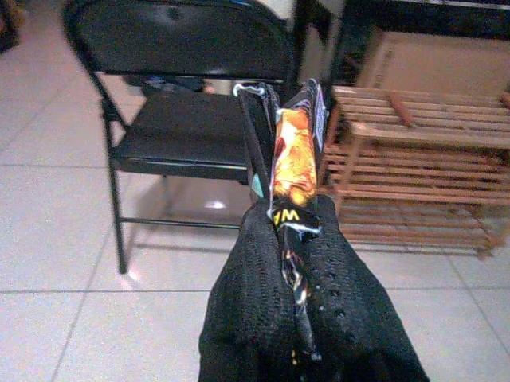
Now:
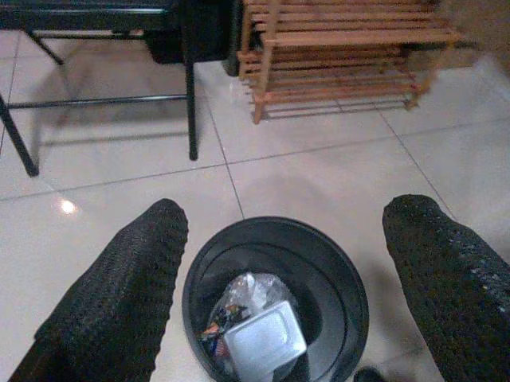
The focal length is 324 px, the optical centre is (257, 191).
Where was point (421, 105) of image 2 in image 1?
[495, 255]
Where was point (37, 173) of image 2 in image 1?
[124, 272]
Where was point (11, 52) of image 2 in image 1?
hidden
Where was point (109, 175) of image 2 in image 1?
[181, 283]
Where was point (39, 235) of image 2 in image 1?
[112, 331]
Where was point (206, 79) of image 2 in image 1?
hidden
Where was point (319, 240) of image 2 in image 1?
out of view
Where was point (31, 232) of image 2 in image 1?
[107, 327]
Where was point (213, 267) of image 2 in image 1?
out of view
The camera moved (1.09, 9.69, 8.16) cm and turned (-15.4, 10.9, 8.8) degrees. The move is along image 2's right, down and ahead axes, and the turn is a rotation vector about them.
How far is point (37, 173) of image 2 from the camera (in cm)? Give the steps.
Match in image 1: (124, 272)
Lens distortion: small
With the camera's turn undone = (124, 272) rotated by (15.4, -10.9, -8.8) degrees = (61, 212)
Disparity in y = 212 - 173 = 39 px
Pixels from centre = 212 - 191 = 21 px
Depth = (focal length * move down - pixels from centre * move ahead) / disparity = (324 * 9.69 - 21 * 8.16) / 39 = (3139.56 - 171.36) / 39 = 2968.2 / 39 = 76.1 cm
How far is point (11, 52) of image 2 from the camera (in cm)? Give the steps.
Match in image 1: hidden, so can't triangulate
Depth ≈ 97.0 cm
